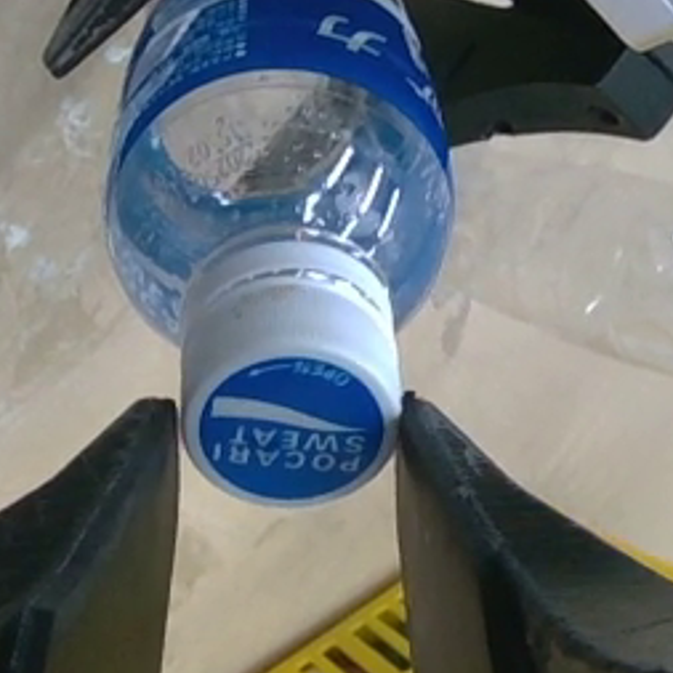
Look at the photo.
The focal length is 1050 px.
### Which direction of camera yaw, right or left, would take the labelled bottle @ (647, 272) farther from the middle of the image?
left

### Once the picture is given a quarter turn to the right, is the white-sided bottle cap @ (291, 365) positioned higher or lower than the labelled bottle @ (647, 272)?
higher

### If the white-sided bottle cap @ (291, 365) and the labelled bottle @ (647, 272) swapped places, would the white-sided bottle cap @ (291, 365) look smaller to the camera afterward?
yes

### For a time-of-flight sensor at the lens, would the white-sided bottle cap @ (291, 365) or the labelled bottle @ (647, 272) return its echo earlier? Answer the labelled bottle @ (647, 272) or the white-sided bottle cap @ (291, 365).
the white-sided bottle cap

